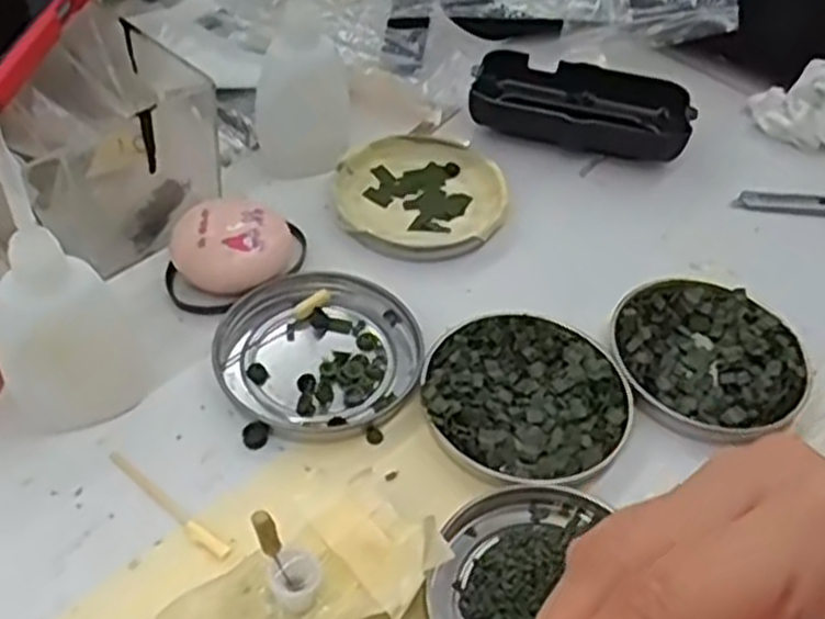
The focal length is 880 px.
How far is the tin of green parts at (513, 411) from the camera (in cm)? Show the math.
Opposite edges: (421, 399), (633, 399)
Real size ≈ 8.1 cm
Size in pixels = 633 − 421 = 212 px
Depth = focal length × real size ÷ size in pixels = 880 × 8.1 ÷ 212 = 33.6 cm
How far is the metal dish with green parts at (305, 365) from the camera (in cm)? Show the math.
Opposite edges: (211, 355), (424, 355)
Real size ≈ 8.4 cm
Size in pixels = 424 − 211 = 213 px
Depth = focal length × real size ÷ size in pixels = 880 × 8.4 ÷ 213 = 34.7 cm
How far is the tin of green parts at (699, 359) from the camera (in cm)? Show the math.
Opposite edges: (615, 359), (807, 359)
Real size ≈ 7.8 cm
Size in pixels = 807 − 615 = 192 px
Depth = focal length × real size ÷ size in pixels = 880 × 7.8 ÷ 192 = 35.8 cm
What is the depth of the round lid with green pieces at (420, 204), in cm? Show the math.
Opposite edges: (332, 196), (508, 196)
Real size ≈ 8.3 cm
Size in pixels = 508 − 332 = 176 px
Depth = focal length × real size ÷ size in pixels = 880 × 8.3 ÷ 176 = 41.5 cm
